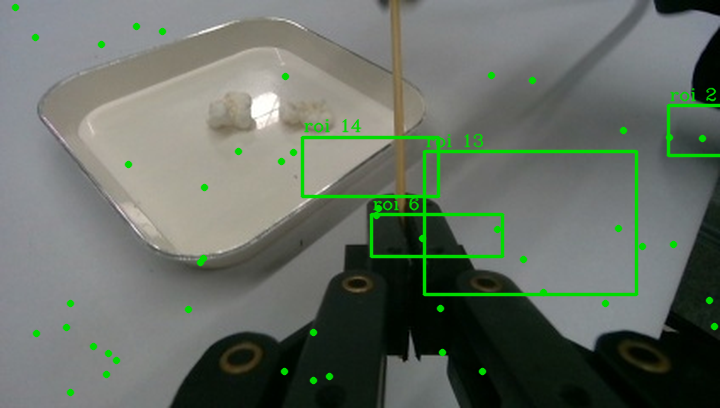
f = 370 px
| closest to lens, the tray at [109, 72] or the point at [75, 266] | the point at [75, 266] |
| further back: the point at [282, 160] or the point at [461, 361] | the point at [282, 160] |
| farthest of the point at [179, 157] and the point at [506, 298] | the point at [179, 157] |
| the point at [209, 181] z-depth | 17.1 cm |
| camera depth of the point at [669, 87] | 25.0 cm |
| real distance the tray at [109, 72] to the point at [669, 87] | 35.2 cm |
